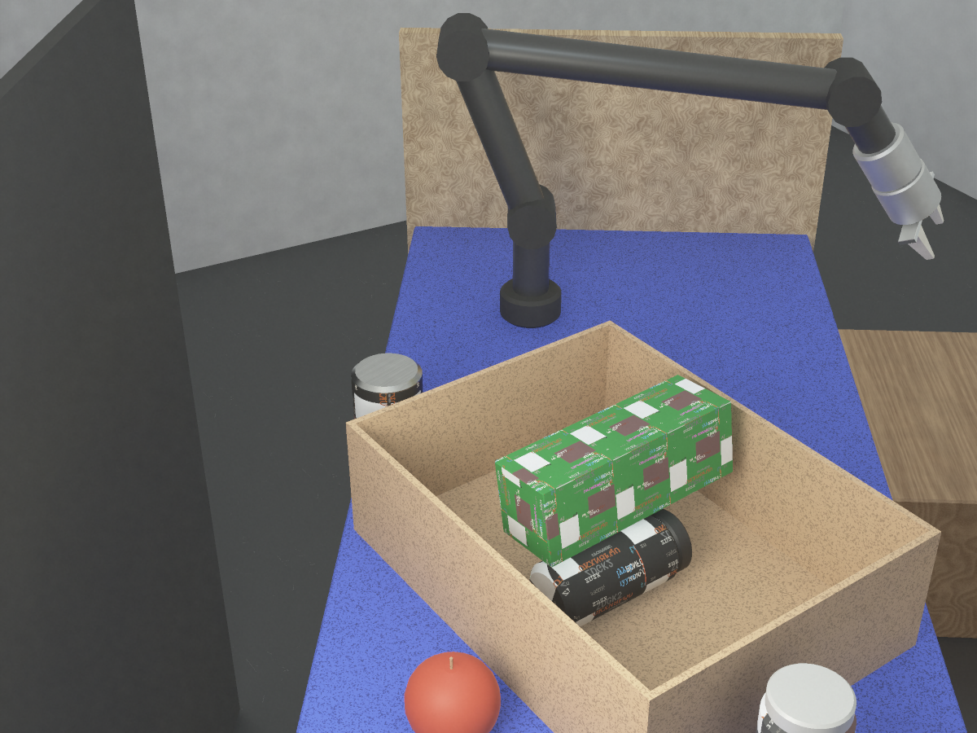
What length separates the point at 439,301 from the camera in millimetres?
1581

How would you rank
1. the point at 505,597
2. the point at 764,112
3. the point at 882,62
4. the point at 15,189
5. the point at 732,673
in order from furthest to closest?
the point at 882,62 > the point at 764,112 > the point at 15,189 > the point at 505,597 > the point at 732,673

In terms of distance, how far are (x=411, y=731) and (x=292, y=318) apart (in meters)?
2.478

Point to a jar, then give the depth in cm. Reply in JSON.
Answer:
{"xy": [616, 568], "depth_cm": 109.2}

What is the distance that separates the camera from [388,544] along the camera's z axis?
1.167 metres

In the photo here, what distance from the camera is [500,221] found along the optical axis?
5.711 feet

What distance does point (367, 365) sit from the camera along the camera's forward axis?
1.234 m

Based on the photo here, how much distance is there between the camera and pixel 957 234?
12.471 ft

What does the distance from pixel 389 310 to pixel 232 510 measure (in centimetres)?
87.0

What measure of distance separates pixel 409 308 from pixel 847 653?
0.719m

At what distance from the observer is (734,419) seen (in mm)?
1185

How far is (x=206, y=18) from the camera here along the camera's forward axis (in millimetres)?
3330

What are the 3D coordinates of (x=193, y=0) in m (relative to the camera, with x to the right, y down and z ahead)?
(-0.733, -0.909, 3.293)

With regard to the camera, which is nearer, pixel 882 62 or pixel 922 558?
pixel 922 558

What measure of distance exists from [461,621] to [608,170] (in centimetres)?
77.7

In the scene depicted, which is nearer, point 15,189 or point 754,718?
point 754,718

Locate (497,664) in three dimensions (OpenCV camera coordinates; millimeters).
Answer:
(7, 238, 1061)

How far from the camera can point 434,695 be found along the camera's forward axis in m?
0.968
